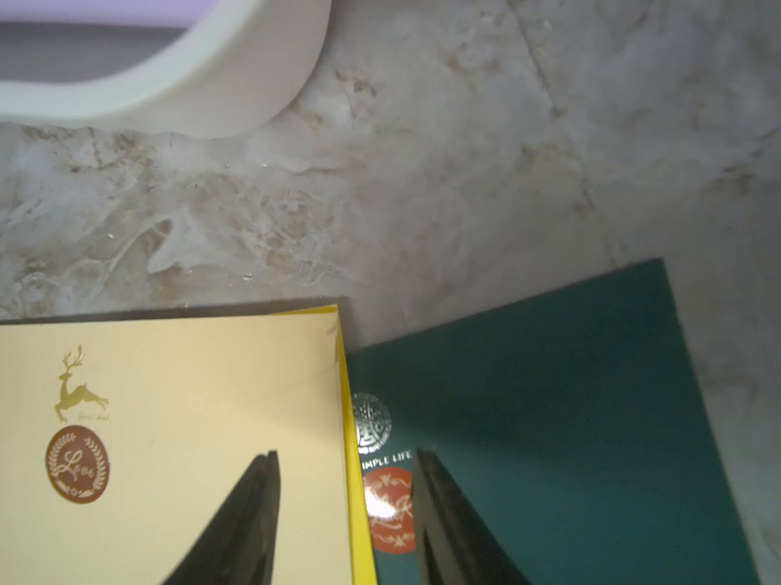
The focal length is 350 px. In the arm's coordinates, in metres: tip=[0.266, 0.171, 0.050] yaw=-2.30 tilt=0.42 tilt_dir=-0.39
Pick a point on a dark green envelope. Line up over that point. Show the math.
Dark green envelope: pixel (547, 392)
Where the gripper would land: (361, 409)
Gap right in the picture ~ 0.064 m
Gap up in the picture ~ 0.011 m
Picture right, in the arm's axes = (cos(yaw), sin(yaw)) = (cos(-2.30), sin(-2.30)) = (-0.666, -0.746)
Picture up, in the arm's axes = (-sin(yaw), cos(yaw)) = (0.746, -0.666)
Move = gap right * picture right + gap up * picture up = 0.064 * (-0.666, -0.746) + 0.011 * (0.746, -0.666) = (-0.034, -0.055) m
Goal = tip + move = (0.266, 0.171) + (-0.034, -0.055) = (0.232, 0.116) m
Length of the move = sqrt((-0.034)**2 + (-0.055)**2) = 0.065 m
Already lined up (within 0.02 m)? 0.065 >= 0.02, so no
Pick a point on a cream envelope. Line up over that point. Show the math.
Cream envelope: pixel (14, 498)
Where the gripper would land: (361, 409)
Gap right in the picture ~ -0.157 m
Gap up in the picture ~ -0.049 m
Picture right, in the arm's axes = (cos(yaw), sin(yaw)) = (cos(-2.30), sin(-2.30)) = (-0.666, -0.746)
Picture up, in the arm's axes = (-sin(yaw), cos(yaw)) = (0.746, -0.666)
Move = gap right * picture right + gap up * picture up = -0.157 * (-0.666, -0.746) + (-0.049) * (0.746, -0.666) = (0.068, 0.150) m
Goal = tip + move = (0.266, 0.171) + (0.068, 0.150) = (0.334, 0.321) m
Length of the move = sqrt(0.068**2 + 0.150**2) = 0.165 m
Already lined up (within 0.02 m)? 0.165 >= 0.02, so no
